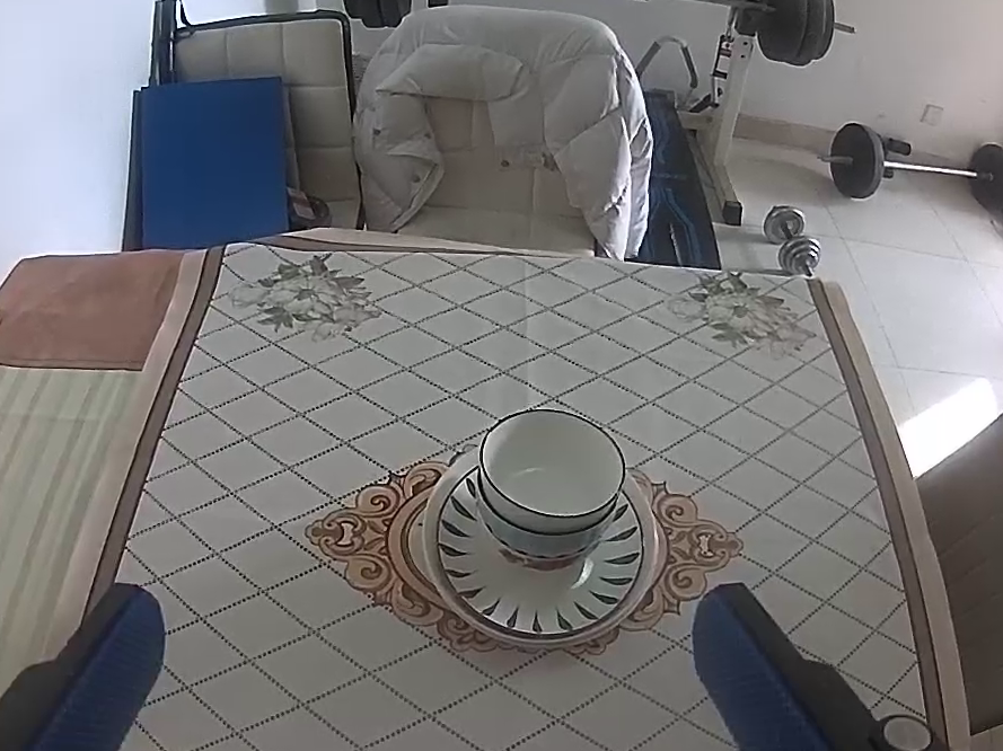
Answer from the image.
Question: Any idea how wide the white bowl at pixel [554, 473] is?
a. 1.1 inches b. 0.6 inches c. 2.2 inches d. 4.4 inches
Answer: d. 4.4 inches

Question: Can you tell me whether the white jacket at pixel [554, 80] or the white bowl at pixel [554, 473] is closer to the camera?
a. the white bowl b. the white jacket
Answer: a. the white bowl

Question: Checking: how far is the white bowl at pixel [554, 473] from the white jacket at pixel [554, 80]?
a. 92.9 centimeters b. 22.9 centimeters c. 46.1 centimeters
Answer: a. 92.9 centimeters

